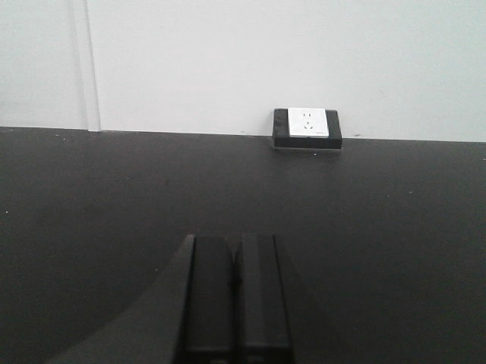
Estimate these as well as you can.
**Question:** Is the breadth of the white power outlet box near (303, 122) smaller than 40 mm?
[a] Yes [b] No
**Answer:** [b] No

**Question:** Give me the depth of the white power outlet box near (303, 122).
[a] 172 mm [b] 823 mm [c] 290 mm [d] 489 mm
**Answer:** [b] 823 mm

